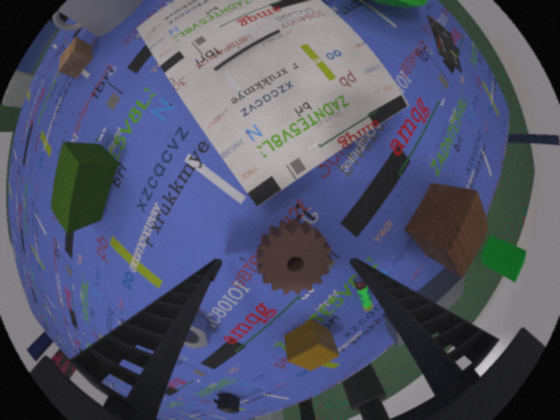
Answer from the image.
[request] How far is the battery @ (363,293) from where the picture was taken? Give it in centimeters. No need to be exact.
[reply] 14 cm
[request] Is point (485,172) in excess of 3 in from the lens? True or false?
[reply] true
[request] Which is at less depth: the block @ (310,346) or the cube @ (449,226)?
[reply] the cube
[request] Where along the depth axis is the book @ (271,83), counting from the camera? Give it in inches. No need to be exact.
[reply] 4 in
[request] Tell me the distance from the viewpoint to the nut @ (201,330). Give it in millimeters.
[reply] 132 mm
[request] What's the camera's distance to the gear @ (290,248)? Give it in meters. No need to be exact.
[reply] 0.12 m
